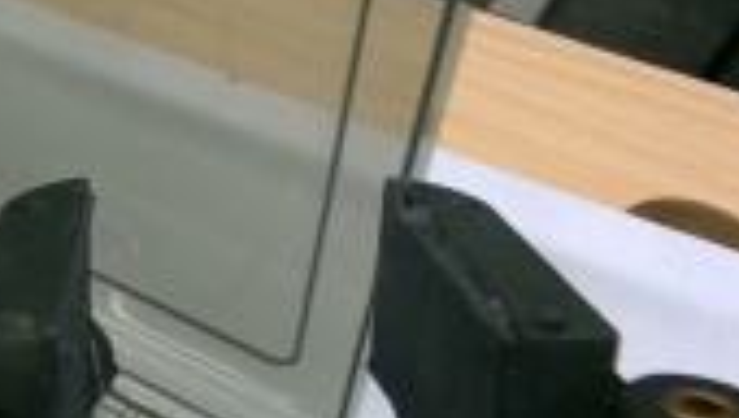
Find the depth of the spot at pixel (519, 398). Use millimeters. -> The depth is 78 millimeters.
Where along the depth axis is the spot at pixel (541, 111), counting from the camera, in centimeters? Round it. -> Looks like 35 centimeters.
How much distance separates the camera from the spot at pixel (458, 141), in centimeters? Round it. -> I'd say 33 centimeters.
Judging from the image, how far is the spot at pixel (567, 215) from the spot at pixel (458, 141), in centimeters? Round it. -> It's about 6 centimeters.
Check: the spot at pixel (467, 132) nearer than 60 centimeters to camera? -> Yep.
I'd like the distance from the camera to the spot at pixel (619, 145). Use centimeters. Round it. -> Depth: 34 centimeters.
